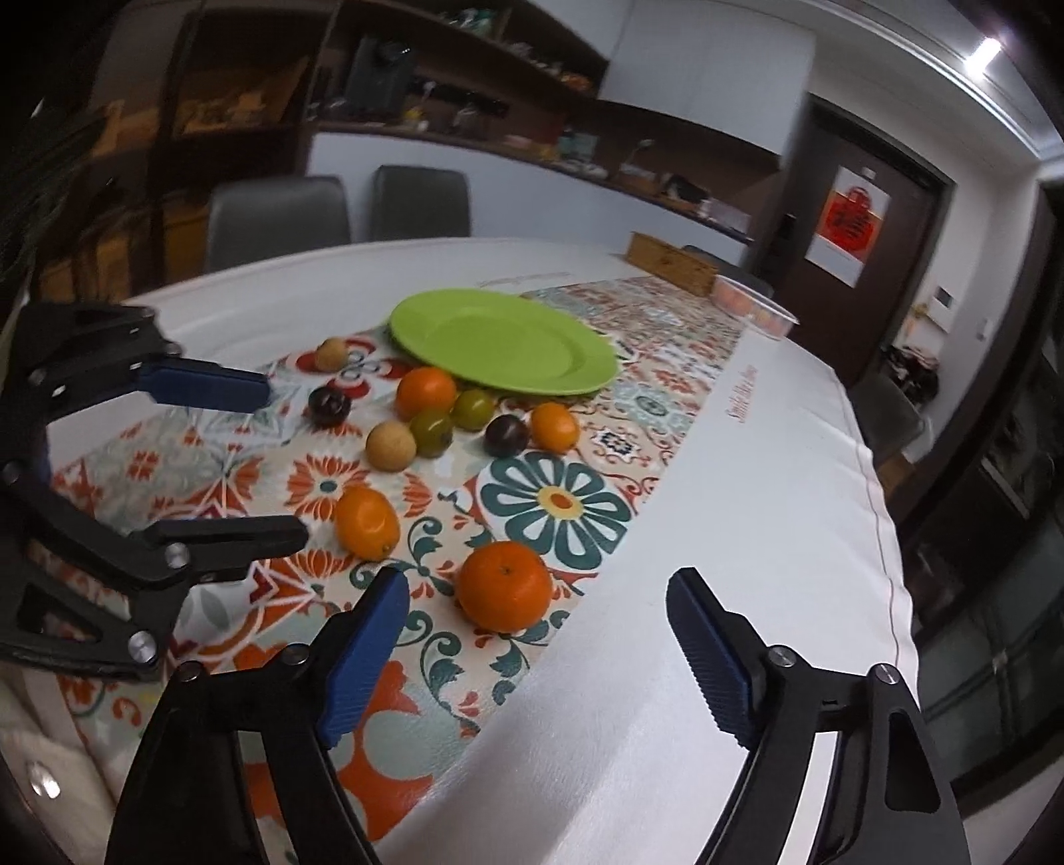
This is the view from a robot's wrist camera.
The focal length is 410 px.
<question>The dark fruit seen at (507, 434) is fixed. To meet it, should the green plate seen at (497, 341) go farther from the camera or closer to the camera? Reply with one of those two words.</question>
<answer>closer</answer>
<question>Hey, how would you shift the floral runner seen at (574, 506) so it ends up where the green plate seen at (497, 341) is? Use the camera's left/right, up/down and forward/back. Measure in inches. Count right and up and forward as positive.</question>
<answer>[-2.4, 5.6, 5.5]</answer>
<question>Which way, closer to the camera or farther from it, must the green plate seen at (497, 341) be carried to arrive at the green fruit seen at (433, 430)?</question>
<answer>closer</answer>
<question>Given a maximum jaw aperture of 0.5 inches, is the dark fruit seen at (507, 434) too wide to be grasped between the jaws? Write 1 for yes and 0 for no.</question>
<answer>1</answer>
